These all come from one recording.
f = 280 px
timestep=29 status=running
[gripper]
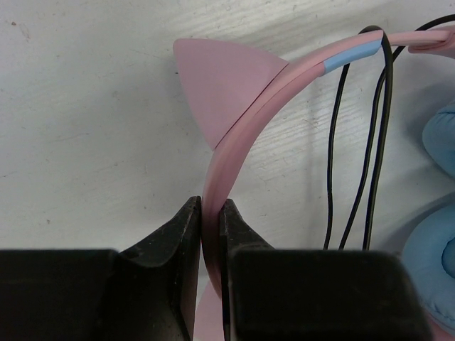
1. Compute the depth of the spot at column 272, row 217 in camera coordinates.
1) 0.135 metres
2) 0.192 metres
2
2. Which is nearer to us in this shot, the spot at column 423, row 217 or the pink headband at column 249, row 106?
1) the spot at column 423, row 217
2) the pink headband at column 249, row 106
2
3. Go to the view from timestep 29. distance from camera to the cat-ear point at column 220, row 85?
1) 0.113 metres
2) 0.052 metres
1
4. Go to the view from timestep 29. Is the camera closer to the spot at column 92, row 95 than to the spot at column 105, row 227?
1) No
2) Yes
2
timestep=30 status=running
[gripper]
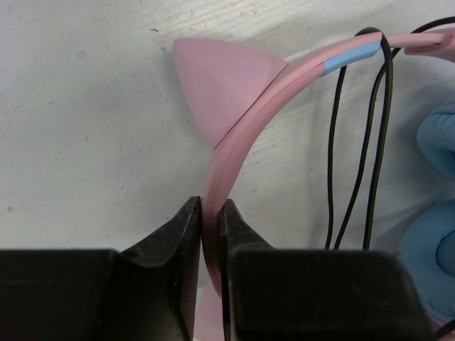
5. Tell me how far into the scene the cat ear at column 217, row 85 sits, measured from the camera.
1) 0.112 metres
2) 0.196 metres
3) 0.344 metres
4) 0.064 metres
1
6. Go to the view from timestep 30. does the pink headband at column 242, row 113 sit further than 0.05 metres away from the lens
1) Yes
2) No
1
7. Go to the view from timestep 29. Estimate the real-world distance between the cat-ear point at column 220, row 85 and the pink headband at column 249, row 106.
0.015 metres.
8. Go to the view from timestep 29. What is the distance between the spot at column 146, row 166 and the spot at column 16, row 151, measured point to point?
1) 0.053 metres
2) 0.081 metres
2
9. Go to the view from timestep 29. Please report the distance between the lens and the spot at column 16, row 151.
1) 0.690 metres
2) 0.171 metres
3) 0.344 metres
2
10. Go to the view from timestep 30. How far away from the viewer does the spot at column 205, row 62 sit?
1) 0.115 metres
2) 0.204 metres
1
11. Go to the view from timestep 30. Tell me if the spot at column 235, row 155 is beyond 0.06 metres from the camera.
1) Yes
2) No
1
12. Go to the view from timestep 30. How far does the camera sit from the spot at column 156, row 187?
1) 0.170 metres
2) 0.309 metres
1
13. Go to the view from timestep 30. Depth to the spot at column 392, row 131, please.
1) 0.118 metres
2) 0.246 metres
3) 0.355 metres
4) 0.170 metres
4
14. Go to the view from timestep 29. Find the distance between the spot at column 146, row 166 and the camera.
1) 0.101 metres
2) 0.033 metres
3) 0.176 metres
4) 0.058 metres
3
